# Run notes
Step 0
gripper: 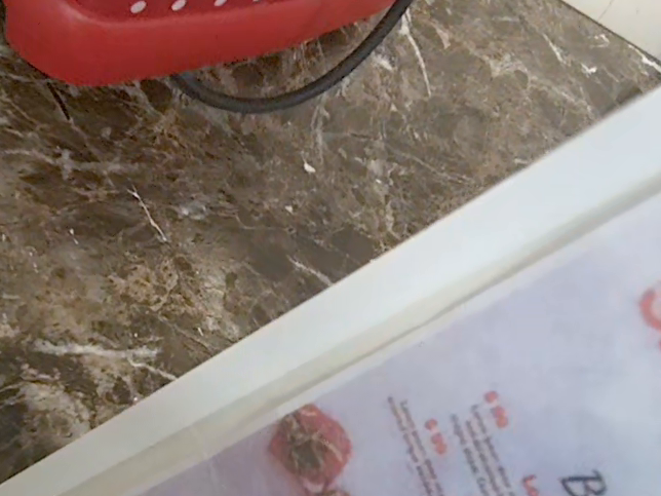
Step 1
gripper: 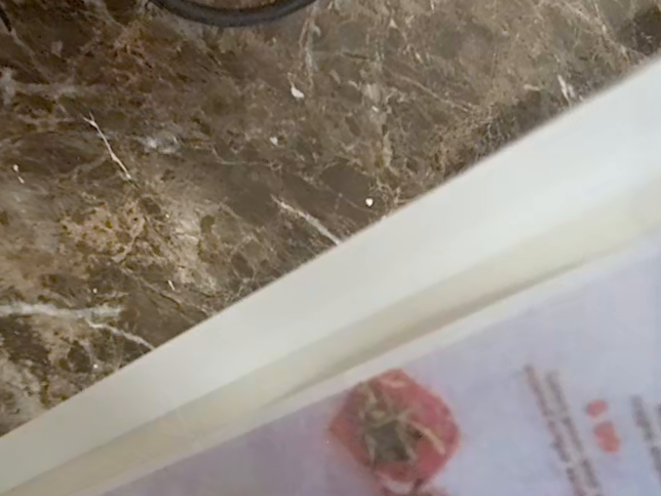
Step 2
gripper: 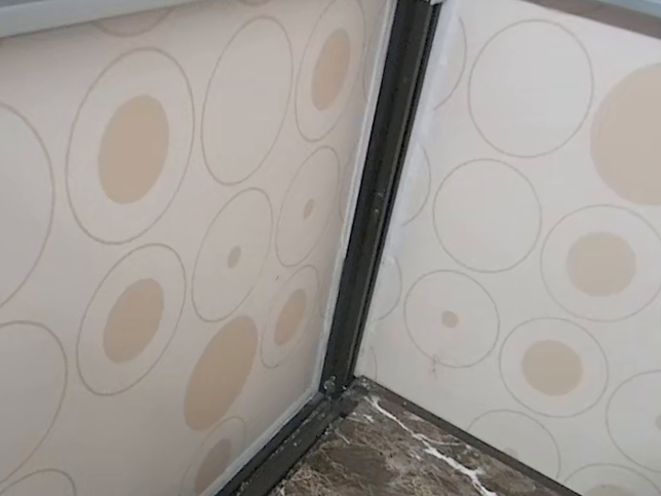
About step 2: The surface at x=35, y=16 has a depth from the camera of 11.0 inches.
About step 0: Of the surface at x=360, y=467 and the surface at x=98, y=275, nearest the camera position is the surface at x=360, y=467.
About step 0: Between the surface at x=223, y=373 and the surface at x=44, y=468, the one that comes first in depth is the surface at x=223, y=373.
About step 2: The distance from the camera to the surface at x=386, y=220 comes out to 28.6 inches.
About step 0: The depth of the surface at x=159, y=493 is 6.2 inches.
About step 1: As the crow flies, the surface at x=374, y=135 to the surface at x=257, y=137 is 2.9 inches.
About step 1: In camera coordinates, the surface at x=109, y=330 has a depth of 9.0 inches.
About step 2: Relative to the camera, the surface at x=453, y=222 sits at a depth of 27.8 inches.
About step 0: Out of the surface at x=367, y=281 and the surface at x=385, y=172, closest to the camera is the surface at x=367, y=281.
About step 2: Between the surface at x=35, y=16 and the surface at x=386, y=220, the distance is 19.0 inches.
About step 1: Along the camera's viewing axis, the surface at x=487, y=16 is 18.5 inches out.
